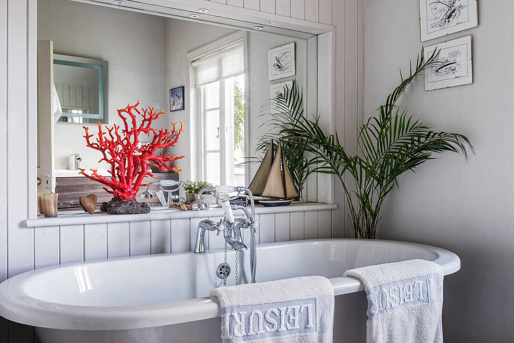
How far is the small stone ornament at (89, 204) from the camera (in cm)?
202.5
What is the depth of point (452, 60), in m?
2.19
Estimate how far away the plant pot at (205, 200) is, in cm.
235.5
